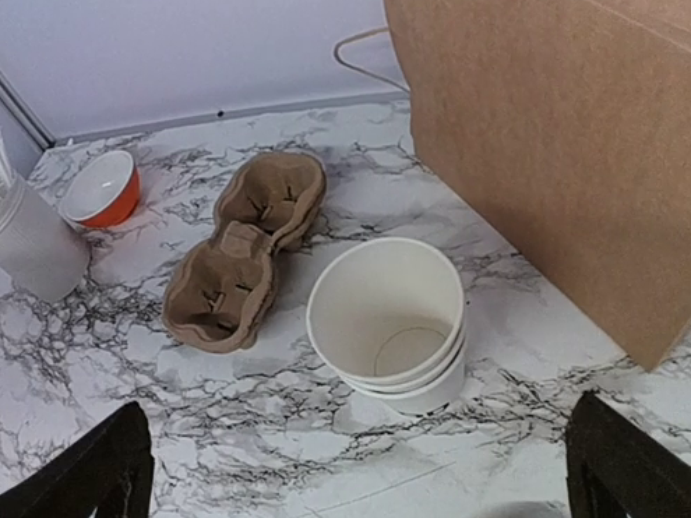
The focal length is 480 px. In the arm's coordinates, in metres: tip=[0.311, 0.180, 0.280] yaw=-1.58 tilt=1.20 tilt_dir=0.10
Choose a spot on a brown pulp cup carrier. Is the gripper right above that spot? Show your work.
Brown pulp cup carrier: pixel (224, 284)
Spot straight below the gripper: (455, 509)
Error right in the picture ≈ -0.202 m
Error up in the picture ≈ 0.216 m
Picture right, in the arm's axes = (cos(yaw), sin(yaw)) = (cos(-1.58), sin(-1.58)) = (-0.009, -1.000)
Picture up, in the arm's axes = (-sin(yaw), cos(yaw)) = (1.000, -0.009)
Move = error right × picture right + error up × picture up = -0.202 × (-0.009, -1.000) + 0.216 × (1.000, -0.009) = (0.218, 0.200) m
Target = tip + move = (0.311, 0.180) + (0.218, 0.200) = (0.529, 0.380) m
Distance to move = √(0.218² + 0.200²) = 0.296 m
Lined up (within 0.02 m)? 0.296 ≥ 0.02, so no
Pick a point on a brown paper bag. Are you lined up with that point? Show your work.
Brown paper bag: pixel (609, 77)
Spot straight below the gripper: (455, 509)
Error right in the picture ≈ 0.114 m
Error up in the picture ≈ 0.151 m
Picture right, in the arm's axes = (cos(yaw), sin(yaw)) = (cos(-1.58), sin(-1.58)) = (-0.009, -1.000)
Picture up, in the arm's axes = (-sin(yaw), cos(yaw)) = (1.000, -0.009)
Move = error right × picture right + error up × picture up = 0.114 × (-0.009, -1.000) + 0.151 × (1.000, -0.009) = (0.150, -0.115) m
Target = tip + move = (0.311, 0.180) + (0.150, -0.115) = (0.461, 0.065) m
Distance to move = √(0.150² + (-0.115)²) = 0.189 m
Lined up (within 0.02 m)? 0.189 ≥ 0.02, so no
